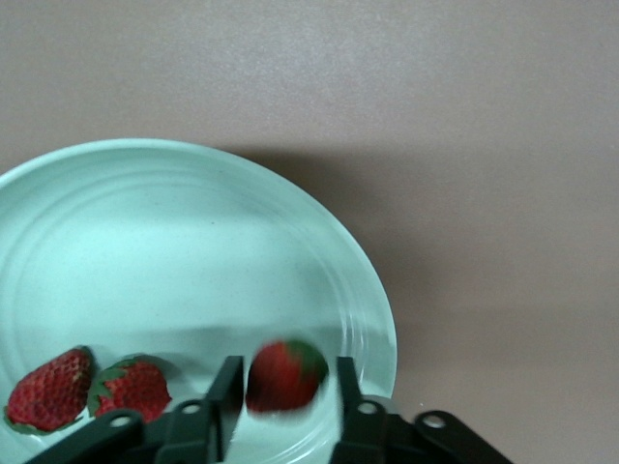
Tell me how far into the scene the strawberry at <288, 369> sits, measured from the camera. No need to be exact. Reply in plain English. It's roughly 15cm from the lens.
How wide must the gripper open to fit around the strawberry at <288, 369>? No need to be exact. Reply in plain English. Somewhere near 3cm.
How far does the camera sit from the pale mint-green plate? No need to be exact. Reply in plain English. Roughly 17cm.
